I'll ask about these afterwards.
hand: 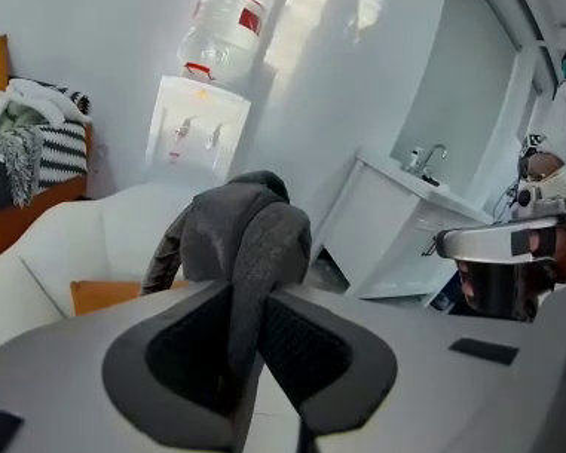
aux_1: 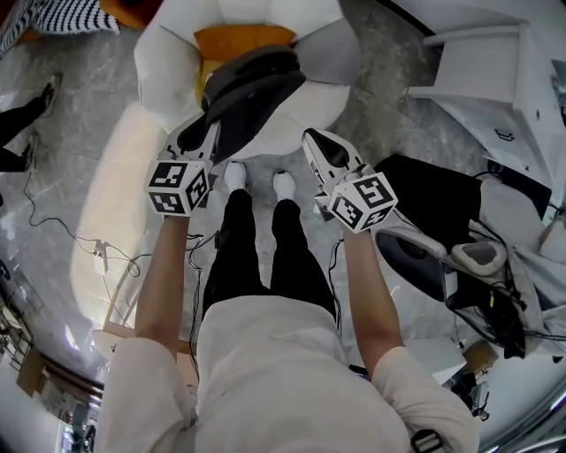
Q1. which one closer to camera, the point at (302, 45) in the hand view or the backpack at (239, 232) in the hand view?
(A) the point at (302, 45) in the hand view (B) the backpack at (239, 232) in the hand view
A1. B

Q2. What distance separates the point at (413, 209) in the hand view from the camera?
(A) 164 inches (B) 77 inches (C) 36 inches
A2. C

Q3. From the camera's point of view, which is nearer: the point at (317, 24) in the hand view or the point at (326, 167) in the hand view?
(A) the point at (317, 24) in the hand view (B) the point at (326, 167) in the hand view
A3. A

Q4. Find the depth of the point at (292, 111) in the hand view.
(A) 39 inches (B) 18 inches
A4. A

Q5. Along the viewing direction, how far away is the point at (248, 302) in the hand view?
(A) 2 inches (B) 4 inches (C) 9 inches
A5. B

